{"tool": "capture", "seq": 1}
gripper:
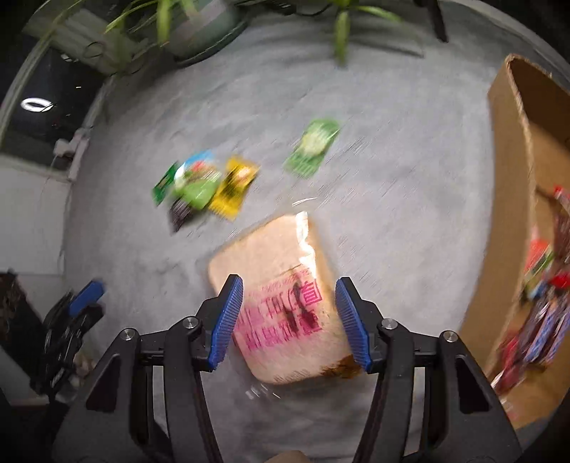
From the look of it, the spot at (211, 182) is 0.186 meters from the camera.
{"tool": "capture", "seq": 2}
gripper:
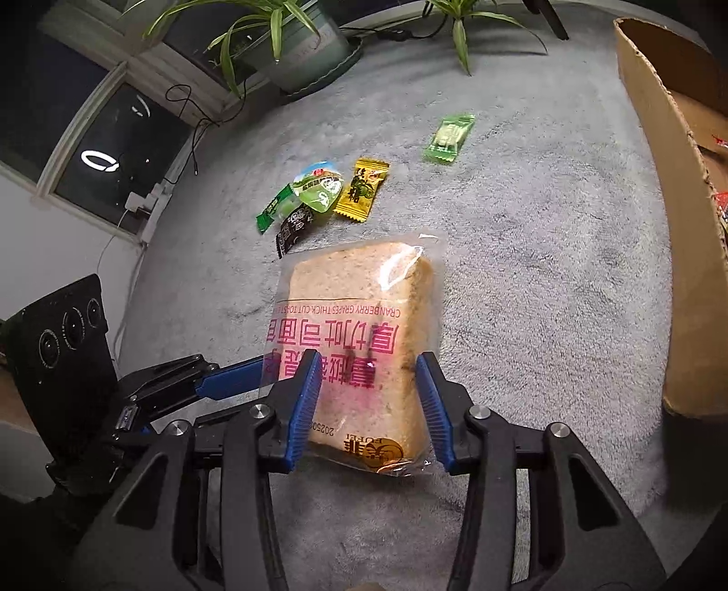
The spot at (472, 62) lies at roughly 0.188 meters from the camera.
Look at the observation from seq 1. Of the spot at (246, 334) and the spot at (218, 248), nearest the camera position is the spot at (246, 334).
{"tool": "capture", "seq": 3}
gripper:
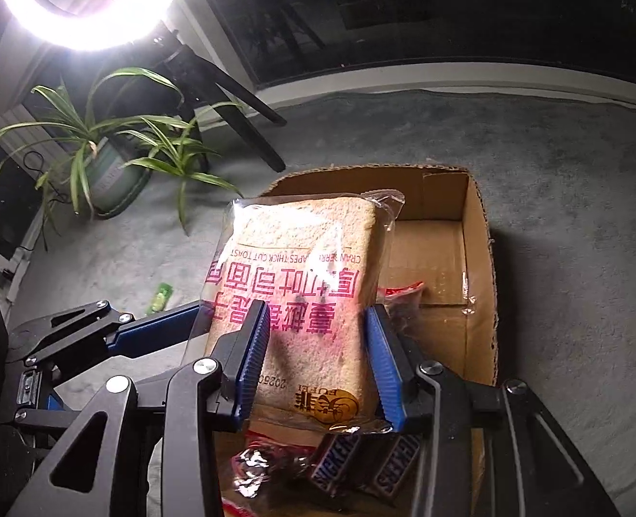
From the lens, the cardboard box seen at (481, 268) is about 0.171 meters away.
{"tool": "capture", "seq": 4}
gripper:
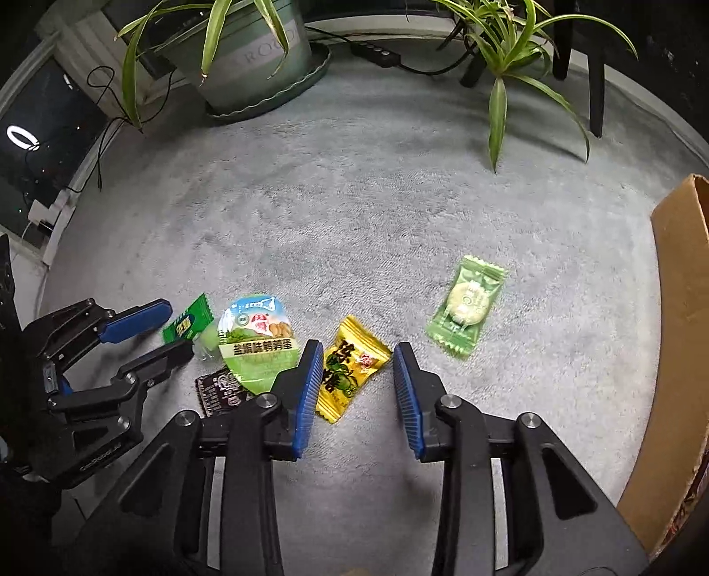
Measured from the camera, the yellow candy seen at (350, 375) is 0.123 meters away.
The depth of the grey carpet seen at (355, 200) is 0.159 meters.
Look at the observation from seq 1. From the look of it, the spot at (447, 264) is 0.122 meters from the camera.
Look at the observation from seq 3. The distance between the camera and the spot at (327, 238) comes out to 0.130 meters.
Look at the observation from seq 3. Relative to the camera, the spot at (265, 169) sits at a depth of 0.346 meters.
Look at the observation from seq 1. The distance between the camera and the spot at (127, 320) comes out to 0.241 meters.
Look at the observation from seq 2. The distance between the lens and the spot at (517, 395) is 0.109 meters.
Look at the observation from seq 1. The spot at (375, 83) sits 0.153 meters from the camera.
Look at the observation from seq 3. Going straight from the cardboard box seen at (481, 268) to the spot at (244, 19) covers 0.416 meters.
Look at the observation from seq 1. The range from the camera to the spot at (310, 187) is 0.165 meters.
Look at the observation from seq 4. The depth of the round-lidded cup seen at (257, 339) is 0.124 meters.
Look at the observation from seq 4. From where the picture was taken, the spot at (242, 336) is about 0.123 meters away.
